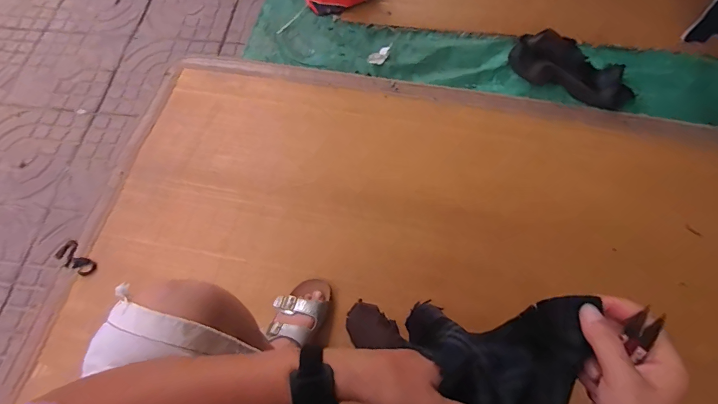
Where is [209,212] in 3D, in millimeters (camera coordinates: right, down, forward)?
(-393, 28, 1014)

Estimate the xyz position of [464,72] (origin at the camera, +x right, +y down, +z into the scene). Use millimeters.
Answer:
(326, -400, 1194)

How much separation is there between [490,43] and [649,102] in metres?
0.490

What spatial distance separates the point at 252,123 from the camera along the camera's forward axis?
1.114 metres

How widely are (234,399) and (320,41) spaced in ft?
3.838

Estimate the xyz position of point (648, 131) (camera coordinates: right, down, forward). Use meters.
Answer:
(0.820, -0.198, 1.089)

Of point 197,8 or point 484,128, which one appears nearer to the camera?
point 484,128

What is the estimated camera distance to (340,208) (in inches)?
41.72

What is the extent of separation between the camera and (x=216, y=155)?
3.543 ft

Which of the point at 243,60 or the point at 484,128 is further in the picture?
the point at 243,60

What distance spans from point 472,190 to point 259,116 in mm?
644

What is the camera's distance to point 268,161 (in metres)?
1.060

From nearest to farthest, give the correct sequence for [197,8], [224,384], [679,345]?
[224,384], [679,345], [197,8]

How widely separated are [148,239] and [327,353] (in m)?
0.827

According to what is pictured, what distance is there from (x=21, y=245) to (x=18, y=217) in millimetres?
85

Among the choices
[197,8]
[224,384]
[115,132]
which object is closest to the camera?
[224,384]

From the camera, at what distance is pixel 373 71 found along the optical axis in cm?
118.6

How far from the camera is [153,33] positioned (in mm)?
1301

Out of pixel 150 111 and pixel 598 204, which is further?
pixel 150 111

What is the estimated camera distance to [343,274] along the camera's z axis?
0.999 metres

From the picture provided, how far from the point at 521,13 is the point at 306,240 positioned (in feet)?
3.990

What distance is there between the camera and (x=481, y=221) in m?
1.030

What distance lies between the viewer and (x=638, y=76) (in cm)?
114.6
